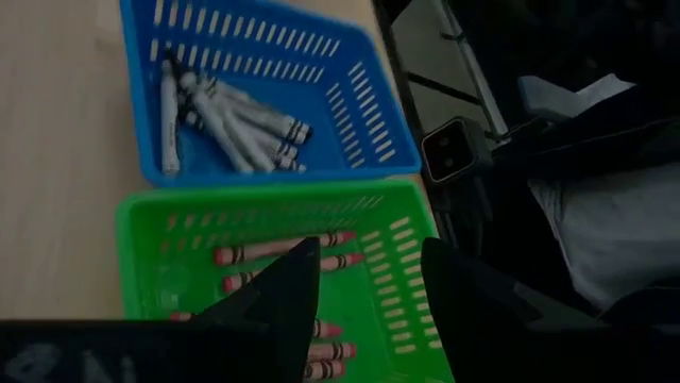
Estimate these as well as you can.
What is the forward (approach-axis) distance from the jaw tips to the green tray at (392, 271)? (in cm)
About 8.9 cm.

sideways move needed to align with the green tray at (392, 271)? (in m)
Right 0.021 m.

